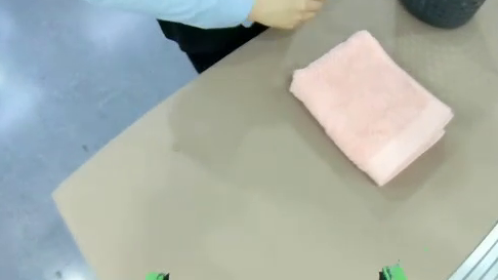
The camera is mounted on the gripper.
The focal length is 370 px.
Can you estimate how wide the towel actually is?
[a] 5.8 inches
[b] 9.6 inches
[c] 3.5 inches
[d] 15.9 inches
[b]
